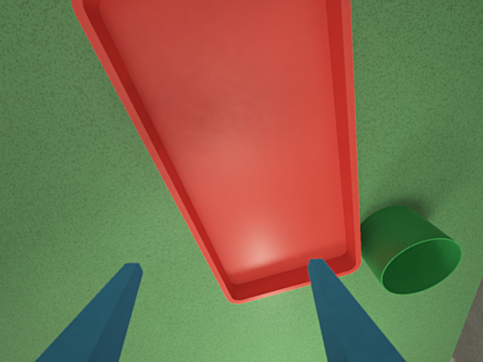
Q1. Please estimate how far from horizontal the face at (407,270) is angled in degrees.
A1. Around 89°

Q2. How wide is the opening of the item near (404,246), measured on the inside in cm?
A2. Around 9.5 cm

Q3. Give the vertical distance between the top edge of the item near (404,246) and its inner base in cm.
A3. Around 6.2 cm

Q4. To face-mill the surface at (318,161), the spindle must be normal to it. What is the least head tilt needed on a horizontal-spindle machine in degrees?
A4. Around 90°

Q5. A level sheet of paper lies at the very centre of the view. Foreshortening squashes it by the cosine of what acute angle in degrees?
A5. Around 29°

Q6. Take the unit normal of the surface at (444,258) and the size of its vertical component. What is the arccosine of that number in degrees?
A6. Around 89°

